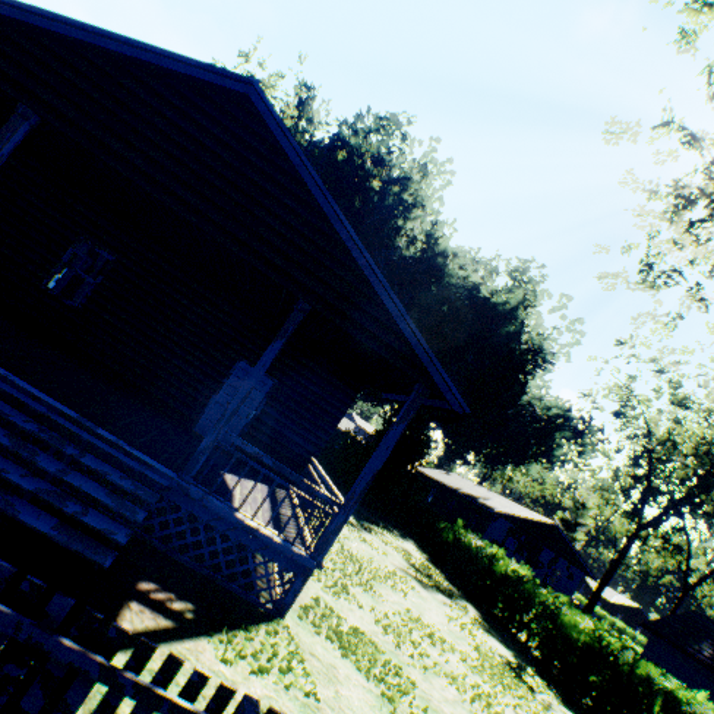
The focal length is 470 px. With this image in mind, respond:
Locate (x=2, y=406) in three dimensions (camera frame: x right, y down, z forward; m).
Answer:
(-4.91, 0.67, 6.41)

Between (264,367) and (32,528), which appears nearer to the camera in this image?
(32,528)

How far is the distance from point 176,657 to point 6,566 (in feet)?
3.79

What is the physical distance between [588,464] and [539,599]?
27.3 meters

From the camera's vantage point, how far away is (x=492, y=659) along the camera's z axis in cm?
1320

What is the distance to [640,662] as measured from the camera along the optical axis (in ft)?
46.9

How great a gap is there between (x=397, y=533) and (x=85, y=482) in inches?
905

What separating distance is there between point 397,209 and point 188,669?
45.2 meters

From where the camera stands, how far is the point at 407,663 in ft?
29.9

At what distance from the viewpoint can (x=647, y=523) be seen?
42472mm

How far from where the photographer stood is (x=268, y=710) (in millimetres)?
3018

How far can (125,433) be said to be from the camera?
314 inches

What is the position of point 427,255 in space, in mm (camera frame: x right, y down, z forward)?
(6166, -8868, 40941)

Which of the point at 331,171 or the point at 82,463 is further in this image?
the point at 331,171

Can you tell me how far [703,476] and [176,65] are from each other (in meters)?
43.0

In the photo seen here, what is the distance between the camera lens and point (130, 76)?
7.29m

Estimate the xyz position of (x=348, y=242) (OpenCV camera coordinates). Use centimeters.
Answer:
(-13, -181, 739)

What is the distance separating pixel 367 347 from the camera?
799 centimetres

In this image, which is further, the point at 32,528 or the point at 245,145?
the point at 245,145

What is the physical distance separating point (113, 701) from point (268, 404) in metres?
9.69

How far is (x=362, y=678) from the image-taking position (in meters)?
7.37

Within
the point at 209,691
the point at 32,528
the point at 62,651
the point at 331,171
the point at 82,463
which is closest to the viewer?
the point at 62,651

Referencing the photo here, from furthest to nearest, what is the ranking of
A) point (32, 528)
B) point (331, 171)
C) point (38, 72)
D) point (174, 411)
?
1. point (331, 171)
2. point (174, 411)
3. point (38, 72)
4. point (32, 528)
